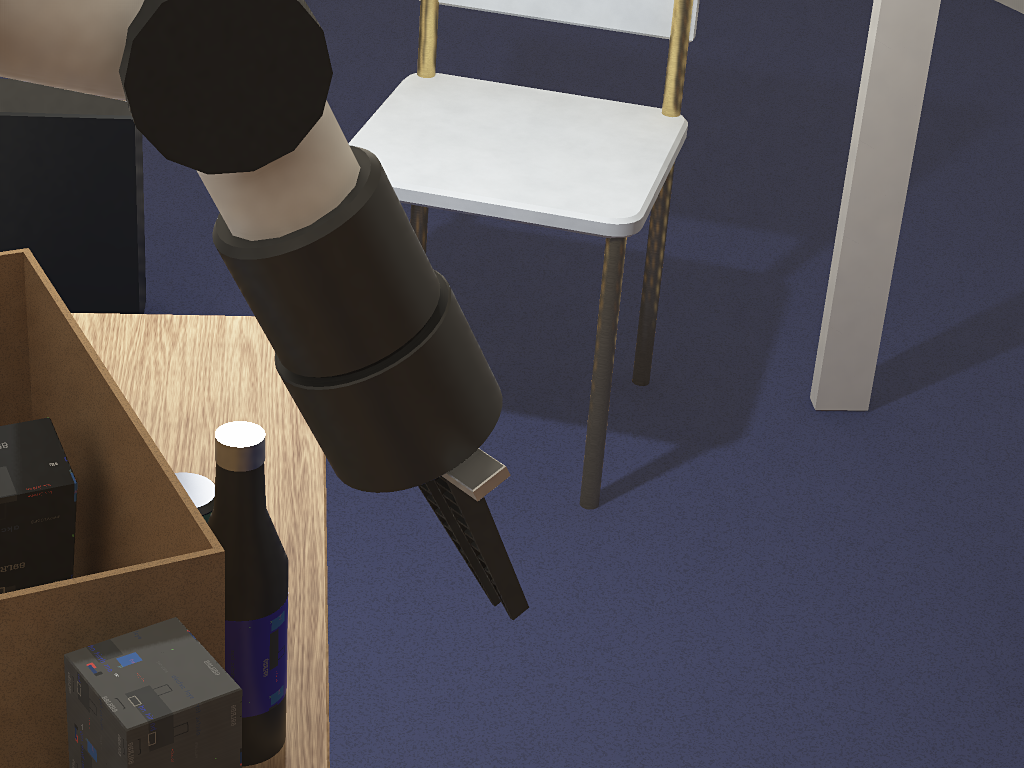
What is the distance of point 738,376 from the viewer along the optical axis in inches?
130.78

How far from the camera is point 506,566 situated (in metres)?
0.873

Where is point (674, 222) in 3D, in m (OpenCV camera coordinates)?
(0.302, -0.300, 3.817)

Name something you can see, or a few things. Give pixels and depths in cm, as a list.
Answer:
- bottle [252,588]: 125.0 cm

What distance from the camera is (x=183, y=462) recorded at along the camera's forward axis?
1.625m

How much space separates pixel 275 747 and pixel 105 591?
0.255 m

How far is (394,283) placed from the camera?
770 mm

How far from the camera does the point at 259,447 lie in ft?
4.011

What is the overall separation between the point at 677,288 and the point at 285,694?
91.77 inches

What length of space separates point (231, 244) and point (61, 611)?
1.345 feet

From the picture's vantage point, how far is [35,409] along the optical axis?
1.487 m

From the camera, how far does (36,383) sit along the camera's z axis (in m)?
1.469

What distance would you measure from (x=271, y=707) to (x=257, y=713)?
0.010 m

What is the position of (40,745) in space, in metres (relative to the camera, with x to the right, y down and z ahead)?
(-0.262, 0.201, 1.142)

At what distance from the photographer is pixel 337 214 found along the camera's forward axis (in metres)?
0.748

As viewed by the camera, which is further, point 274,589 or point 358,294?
point 274,589

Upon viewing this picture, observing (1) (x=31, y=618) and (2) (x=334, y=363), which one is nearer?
(2) (x=334, y=363)
